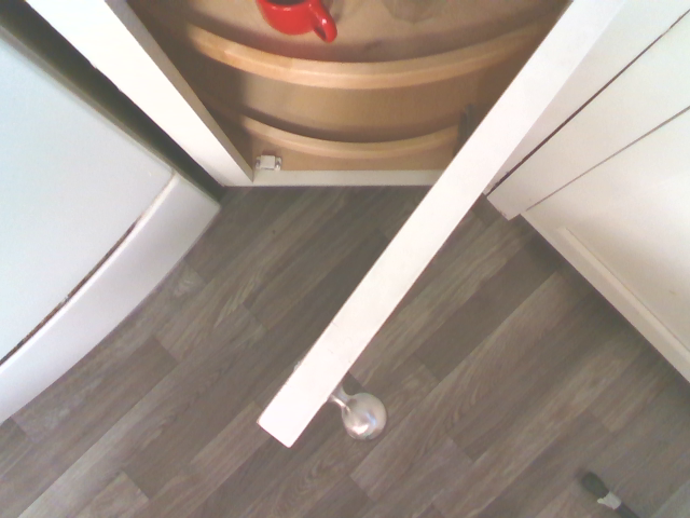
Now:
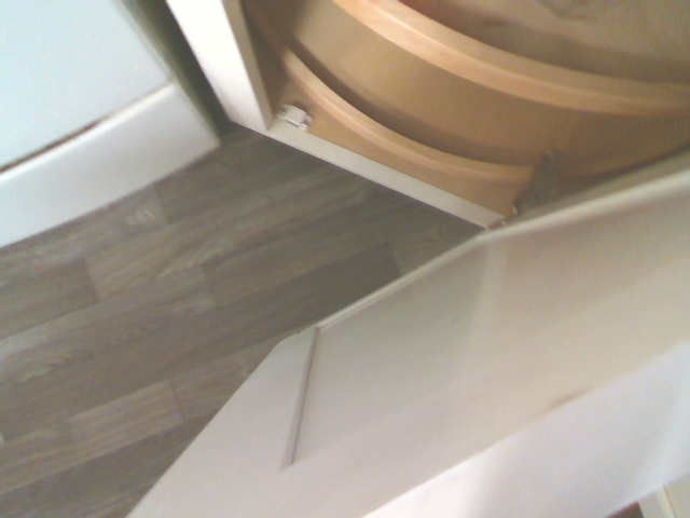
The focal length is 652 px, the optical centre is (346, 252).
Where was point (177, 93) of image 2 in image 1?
[180, 181]
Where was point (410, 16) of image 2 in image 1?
[316, 66]
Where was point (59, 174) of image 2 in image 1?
[120, 271]
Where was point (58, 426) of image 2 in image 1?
[186, 471]
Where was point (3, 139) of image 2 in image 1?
[79, 258]
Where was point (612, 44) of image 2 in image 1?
[456, 27]
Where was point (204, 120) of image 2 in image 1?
[204, 192]
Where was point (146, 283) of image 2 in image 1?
[207, 335]
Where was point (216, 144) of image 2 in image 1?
[218, 208]
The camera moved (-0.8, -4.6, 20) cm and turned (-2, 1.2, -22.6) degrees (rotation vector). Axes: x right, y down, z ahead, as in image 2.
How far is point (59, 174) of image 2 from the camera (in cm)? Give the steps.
Same point in image 1: (120, 271)
Lens distortion: small
Corrected for the turn = (120, 271) rotated by (2, -1.2, 22.6) degrees = (119, 157)
Shift in x = 119 - 59 = 60 px
Pixels from centre = 119 - 346 = -227 px
Depth = (focal length * move right - pixels from centre * move ahead) / shift = (652 * (-0.8) - (-227) * 20) / 60 = (-521.6 - (-4540)) / 60 = 4018.4 / 60 = 67.0 cm
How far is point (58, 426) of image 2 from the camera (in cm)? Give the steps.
Same point in image 1: (186, 471)
Lens distortion: small
Corrected for the turn = (186, 471) rotated by (2, -1.2, 22.6) degrees = (106, 368)
Shift in y = 368 - 426 = -58 px
Pixels from centre = 368 - 252 = 116 px
Depth = (focal length * move down - pixels from centre * move ahead) / shift = (652 * (-4.6) - 116 * 20) / (-58) = (-2999.2 - 2320) / (-58) = -5319.2 / (-58) = 91.7 cm
